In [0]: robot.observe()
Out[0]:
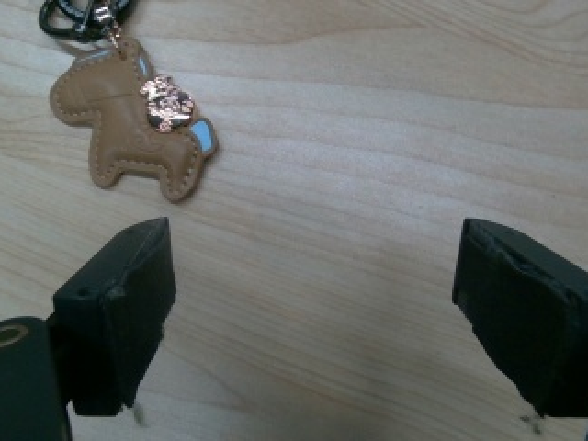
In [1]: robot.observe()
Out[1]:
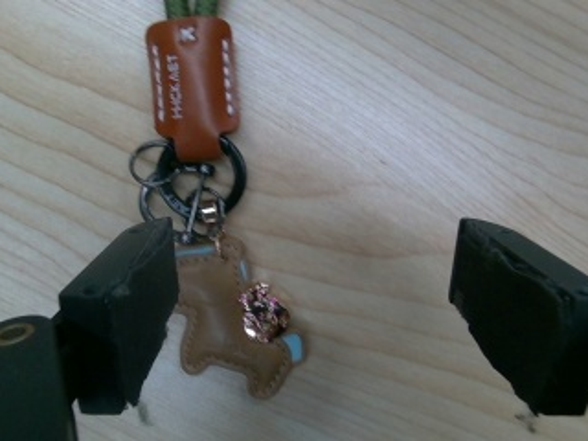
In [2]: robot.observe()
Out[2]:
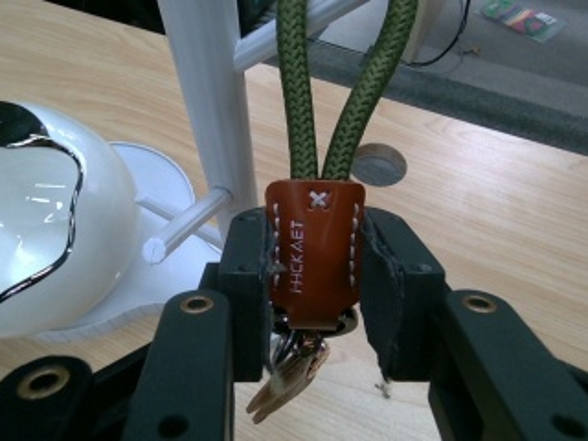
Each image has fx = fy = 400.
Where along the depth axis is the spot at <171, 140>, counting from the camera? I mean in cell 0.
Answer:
I'd estimate 12.3 centimetres.
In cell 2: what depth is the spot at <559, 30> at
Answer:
About 158.5 centimetres.
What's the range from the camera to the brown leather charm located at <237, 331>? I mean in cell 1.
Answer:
12.7 centimetres, roughly.
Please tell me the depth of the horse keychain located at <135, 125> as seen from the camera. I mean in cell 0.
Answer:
Roughly 12.3 centimetres from the viewpoint.
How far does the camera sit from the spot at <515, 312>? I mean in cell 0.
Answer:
Approximately 7.5 centimetres.
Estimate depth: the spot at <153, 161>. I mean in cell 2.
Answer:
About 33.0 centimetres from the camera.
